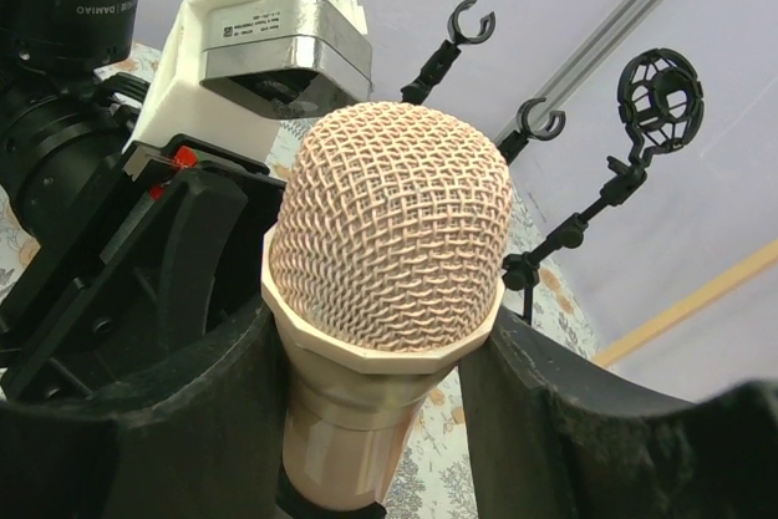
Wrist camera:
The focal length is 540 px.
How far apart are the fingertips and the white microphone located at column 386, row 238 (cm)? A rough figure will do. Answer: 6
